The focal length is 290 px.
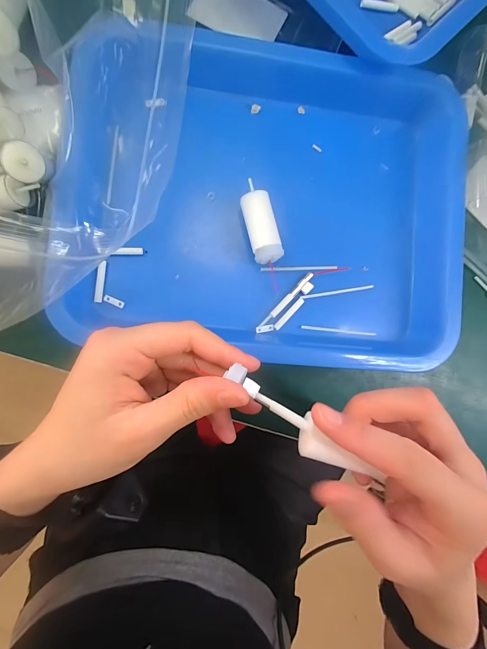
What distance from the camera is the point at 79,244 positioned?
0.607ft

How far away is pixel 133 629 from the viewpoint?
0.266 m

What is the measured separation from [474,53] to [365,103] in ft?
0.402

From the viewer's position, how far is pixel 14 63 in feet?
0.596

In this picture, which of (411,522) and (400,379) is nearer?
(411,522)

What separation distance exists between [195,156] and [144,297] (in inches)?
4.43

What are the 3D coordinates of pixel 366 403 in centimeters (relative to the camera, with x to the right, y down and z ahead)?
(6.2, 4.0, 14.8)

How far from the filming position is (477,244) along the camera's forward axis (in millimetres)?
249

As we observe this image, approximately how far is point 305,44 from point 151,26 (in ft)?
0.409

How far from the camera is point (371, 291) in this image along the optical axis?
232mm

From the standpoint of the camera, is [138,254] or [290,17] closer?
[138,254]

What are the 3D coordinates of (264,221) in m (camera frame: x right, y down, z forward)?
(0.015, -0.074, 0.210)

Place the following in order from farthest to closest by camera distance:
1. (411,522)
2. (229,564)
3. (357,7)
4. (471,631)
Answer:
(229,564), (357,7), (471,631), (411,522)

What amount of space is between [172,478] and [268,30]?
43.2 cm

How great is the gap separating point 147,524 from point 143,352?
250 mm

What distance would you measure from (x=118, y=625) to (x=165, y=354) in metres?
0.289

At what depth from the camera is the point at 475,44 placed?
25.3 cm

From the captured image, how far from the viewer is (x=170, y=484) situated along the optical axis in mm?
320

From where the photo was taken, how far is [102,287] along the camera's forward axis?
209mm

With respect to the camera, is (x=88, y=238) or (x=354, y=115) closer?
(x=88, y=238)

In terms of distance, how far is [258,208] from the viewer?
209 millimetres

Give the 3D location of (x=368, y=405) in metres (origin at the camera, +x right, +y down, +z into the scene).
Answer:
(0.063, 0.041, 0.147)

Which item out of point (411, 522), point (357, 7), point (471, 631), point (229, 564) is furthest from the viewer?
point (229, 564)
